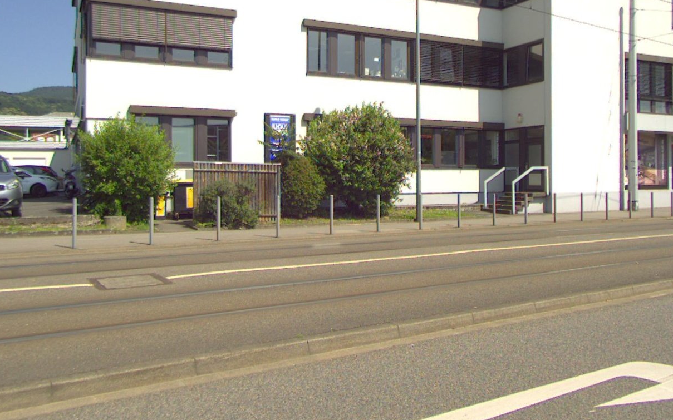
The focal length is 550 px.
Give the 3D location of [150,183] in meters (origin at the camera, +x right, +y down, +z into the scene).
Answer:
(-4.86, -0.64, 13.94)

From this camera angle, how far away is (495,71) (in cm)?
2517

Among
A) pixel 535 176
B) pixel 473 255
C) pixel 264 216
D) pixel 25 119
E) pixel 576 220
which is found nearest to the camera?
pixel 473 255

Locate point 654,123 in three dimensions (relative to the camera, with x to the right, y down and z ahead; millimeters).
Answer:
(14864, -3959, 26826)

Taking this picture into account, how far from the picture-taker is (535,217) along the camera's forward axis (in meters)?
17.9

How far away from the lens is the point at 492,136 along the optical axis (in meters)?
25.3

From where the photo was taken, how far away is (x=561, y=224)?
640 inches

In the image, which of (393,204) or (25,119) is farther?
(25,119)

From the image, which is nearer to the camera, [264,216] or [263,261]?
[263,261]

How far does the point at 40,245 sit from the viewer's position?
963cm

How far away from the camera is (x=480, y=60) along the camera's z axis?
24374 millimetres

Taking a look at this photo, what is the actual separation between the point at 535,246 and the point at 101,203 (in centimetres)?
1029

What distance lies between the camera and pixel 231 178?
15675 mm

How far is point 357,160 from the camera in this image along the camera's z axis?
17255 mm

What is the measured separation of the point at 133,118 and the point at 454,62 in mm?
14311

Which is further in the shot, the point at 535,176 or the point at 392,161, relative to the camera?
the point at 535,176

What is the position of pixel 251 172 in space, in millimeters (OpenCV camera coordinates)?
(-2500, -1073, 15949)

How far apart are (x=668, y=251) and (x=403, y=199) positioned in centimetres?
1283

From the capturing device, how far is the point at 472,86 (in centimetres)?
2434

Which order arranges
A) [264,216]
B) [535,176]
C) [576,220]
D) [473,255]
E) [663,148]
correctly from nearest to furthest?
[473,255] → [264,216] → [576,220] → [535,176] → [663,148]

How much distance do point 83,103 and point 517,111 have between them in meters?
17.4

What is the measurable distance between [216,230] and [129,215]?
348 cm

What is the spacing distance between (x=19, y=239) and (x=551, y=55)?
20.5 metres
